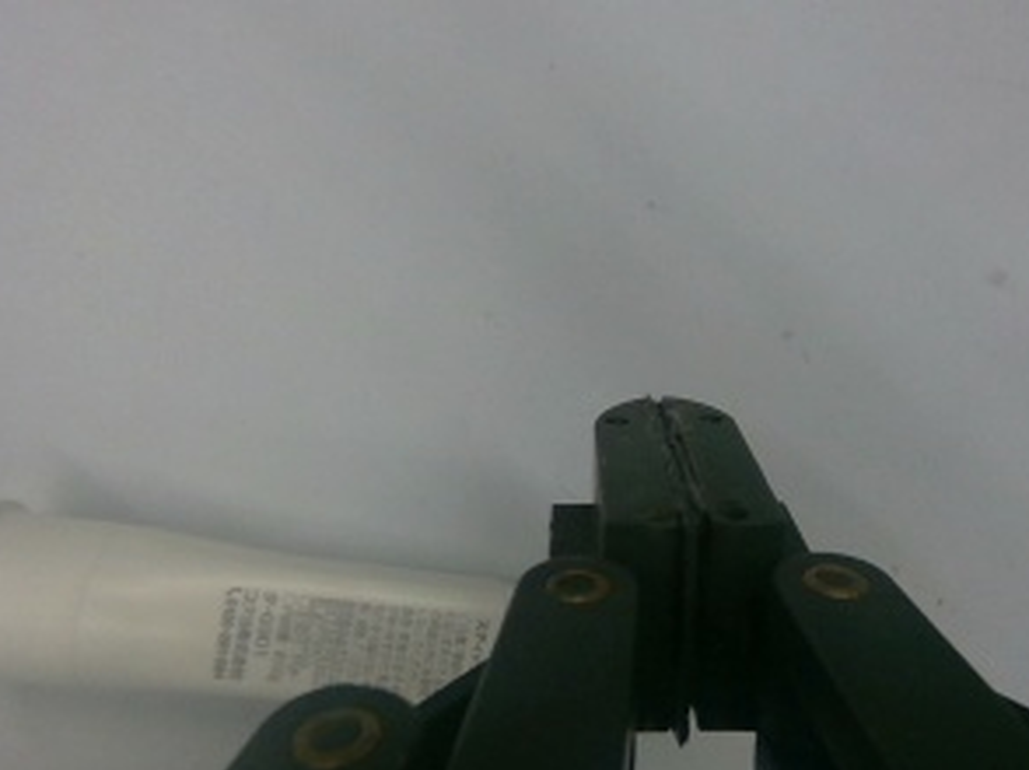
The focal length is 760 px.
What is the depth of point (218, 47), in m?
0.135
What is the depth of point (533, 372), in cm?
13.8
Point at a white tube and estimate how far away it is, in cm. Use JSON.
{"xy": [68, 603], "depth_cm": 10.0}
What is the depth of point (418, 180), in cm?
13.9
